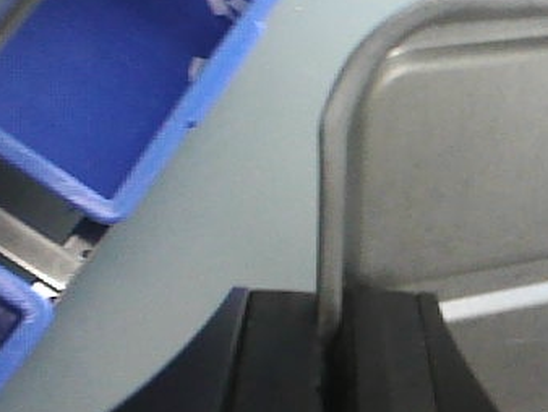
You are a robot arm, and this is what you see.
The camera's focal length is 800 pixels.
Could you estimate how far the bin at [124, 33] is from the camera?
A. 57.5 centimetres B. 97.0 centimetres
B.
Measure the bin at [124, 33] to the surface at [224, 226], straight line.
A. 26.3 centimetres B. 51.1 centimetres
A.
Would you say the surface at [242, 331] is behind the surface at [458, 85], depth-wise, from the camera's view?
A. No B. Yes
A.
